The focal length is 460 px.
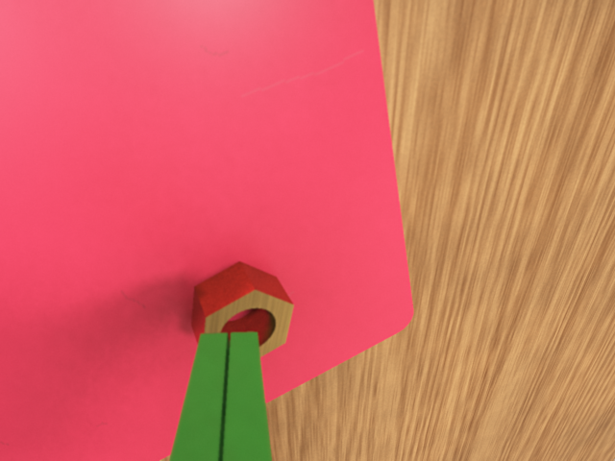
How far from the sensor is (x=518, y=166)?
16.5 centimetres

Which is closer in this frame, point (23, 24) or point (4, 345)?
point (23, 24)

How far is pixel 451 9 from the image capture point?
0.12m

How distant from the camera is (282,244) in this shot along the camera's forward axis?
0.446 ft

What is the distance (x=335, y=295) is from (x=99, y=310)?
0.07 m

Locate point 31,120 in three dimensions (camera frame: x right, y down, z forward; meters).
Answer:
(-0.056, -0.022, 0.090)

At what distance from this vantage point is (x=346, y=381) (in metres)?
0.19

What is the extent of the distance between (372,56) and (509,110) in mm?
57

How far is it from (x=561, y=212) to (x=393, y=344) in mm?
84

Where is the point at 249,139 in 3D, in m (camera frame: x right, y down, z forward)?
(-0.014, -0.022, 0.113)

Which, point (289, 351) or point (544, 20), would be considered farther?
point (289, 351)

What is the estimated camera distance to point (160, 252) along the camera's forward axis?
119mm

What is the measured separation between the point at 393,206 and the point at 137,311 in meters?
0.08

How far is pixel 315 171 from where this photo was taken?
0.13m

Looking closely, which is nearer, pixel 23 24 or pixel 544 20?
pixel 23 24

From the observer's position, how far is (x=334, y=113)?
0.394 ft

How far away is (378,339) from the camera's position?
182 mm
